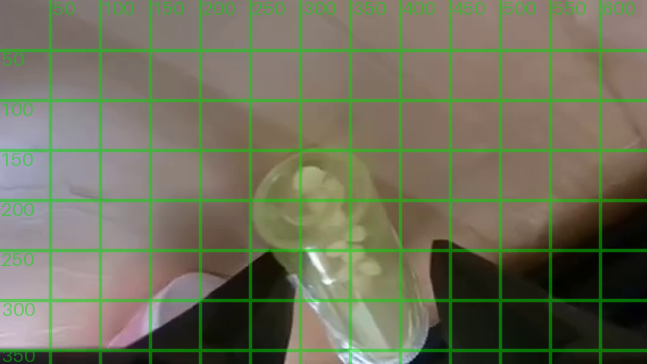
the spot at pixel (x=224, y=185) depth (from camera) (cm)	8.8
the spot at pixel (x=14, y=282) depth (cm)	9.7
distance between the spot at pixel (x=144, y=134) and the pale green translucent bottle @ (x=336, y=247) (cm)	4.2
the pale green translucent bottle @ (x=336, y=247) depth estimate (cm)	8.5
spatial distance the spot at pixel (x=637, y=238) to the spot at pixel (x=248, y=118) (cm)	12.9
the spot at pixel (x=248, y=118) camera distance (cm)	7.7
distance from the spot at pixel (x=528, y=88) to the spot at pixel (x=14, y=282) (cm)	12.2
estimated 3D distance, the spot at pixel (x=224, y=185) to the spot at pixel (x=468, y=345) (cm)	6.2
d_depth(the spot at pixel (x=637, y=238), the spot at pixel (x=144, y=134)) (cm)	5.5
